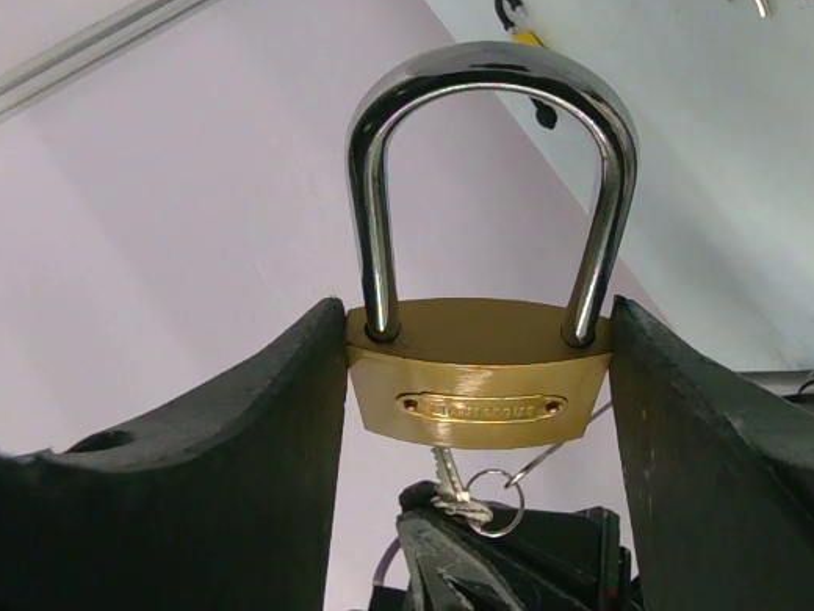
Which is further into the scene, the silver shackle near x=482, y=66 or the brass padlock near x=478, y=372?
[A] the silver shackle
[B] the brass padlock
[B] the brass padlock

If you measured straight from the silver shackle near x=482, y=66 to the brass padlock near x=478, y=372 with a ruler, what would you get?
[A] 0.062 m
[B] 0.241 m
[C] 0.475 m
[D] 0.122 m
[A] 0.062 m

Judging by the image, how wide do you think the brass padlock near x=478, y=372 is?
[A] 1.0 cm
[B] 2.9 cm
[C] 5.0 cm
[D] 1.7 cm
[C] 5.0 cm

